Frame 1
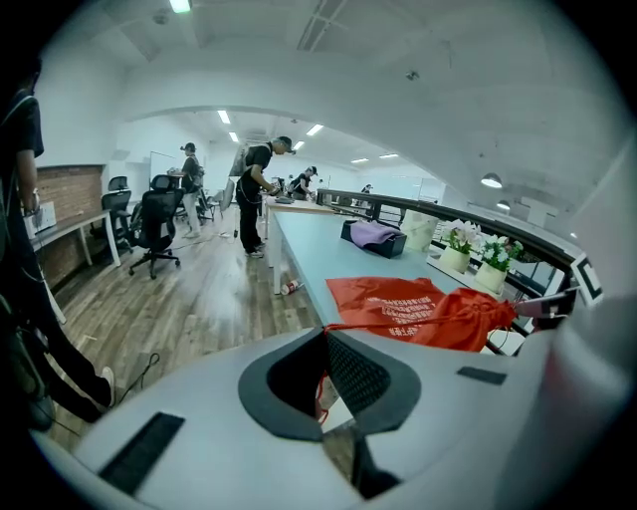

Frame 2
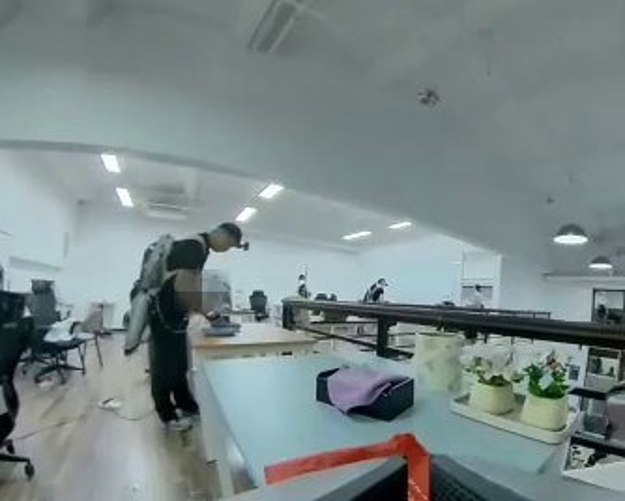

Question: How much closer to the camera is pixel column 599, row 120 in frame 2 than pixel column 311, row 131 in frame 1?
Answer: 1.55 m

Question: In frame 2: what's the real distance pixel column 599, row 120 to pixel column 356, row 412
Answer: 4.02 m

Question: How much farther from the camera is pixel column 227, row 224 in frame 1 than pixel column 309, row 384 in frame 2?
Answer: 2.29 m

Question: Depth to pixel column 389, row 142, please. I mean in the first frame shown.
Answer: 2.40 m

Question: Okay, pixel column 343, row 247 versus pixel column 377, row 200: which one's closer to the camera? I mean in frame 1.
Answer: pixel column 343, row 247

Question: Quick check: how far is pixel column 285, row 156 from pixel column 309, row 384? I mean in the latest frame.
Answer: 2.40 m

